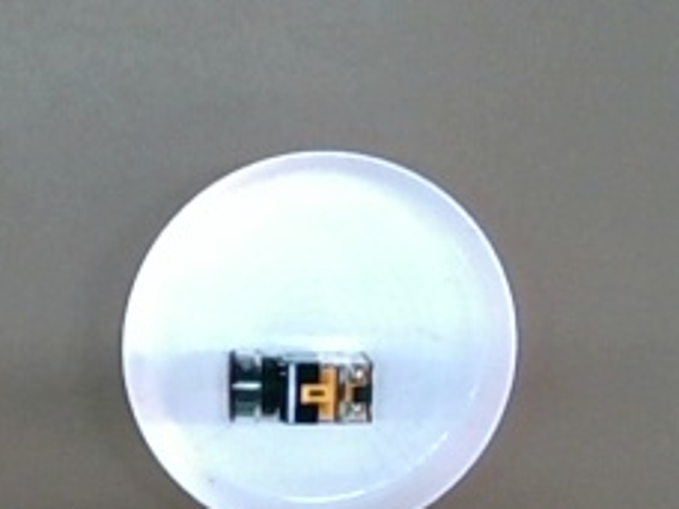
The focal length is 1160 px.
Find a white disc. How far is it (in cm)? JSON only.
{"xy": [311, 254], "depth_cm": 54.9}
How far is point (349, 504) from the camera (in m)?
0.565
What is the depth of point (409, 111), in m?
0.541
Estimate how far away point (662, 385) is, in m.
0.563
